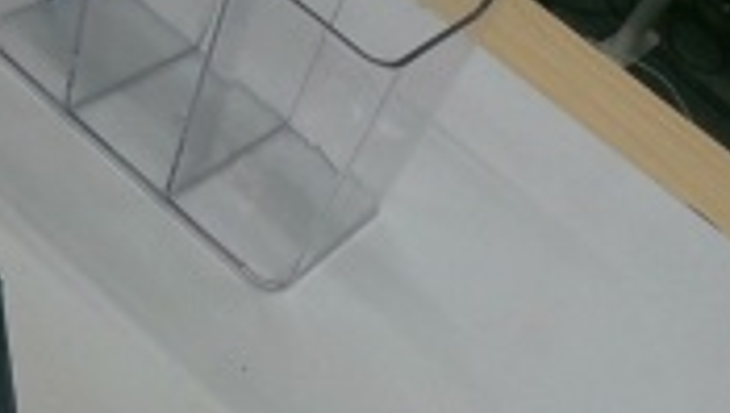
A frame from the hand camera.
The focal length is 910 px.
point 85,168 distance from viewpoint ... 261 millimeters
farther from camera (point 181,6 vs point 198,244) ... point 198,244
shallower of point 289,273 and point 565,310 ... point 289,273
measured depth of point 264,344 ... 244 millimeters
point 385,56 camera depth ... 259 millimeters
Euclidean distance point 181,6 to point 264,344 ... 90 millimeters
